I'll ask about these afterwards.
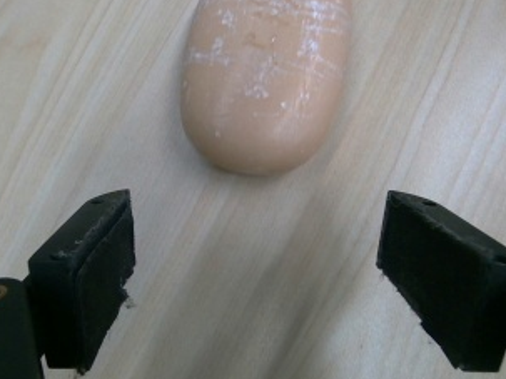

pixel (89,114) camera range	5.8 inches.
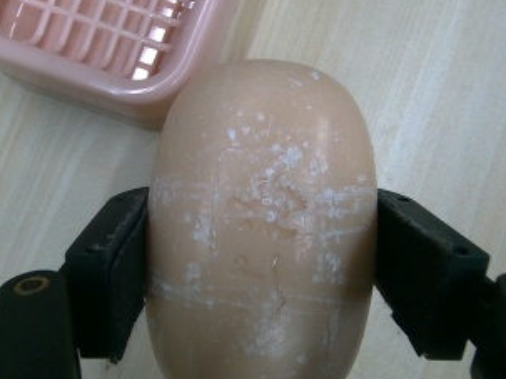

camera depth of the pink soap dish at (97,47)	5.0 inches.
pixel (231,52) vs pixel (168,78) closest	Pixel (168,78).
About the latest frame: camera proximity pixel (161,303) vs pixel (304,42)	Pixel (161,303).
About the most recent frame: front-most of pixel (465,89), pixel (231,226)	Pixel (231,226).
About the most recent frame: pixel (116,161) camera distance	5.5 inches.
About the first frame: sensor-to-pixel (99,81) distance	5.9 inches.
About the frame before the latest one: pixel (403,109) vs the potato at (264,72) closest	The potato at (264,72).
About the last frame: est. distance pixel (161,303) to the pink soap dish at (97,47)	3.9 inches.
